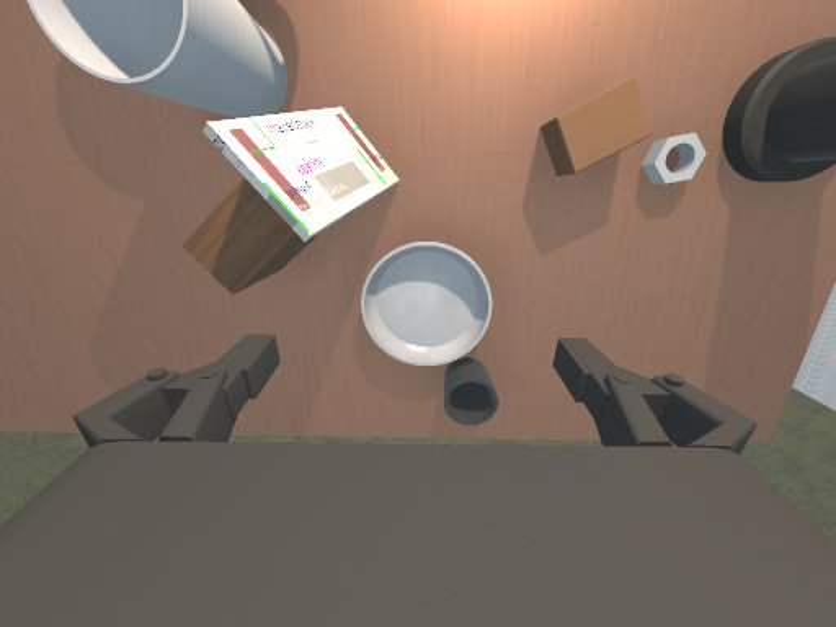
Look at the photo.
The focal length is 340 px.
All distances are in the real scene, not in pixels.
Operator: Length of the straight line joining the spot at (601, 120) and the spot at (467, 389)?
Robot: 24.6cm
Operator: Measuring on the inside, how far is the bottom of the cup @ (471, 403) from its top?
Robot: 3.8cm
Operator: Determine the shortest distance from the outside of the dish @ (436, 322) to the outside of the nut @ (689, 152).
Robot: 14.9cm
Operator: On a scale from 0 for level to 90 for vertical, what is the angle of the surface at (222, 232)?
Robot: 0 deg
